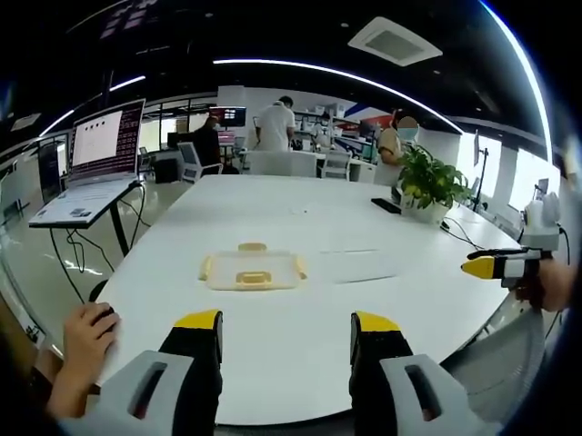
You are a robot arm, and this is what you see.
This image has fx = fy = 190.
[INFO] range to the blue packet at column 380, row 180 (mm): not visible
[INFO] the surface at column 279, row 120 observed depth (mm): 2366
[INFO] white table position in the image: column 299, row 355
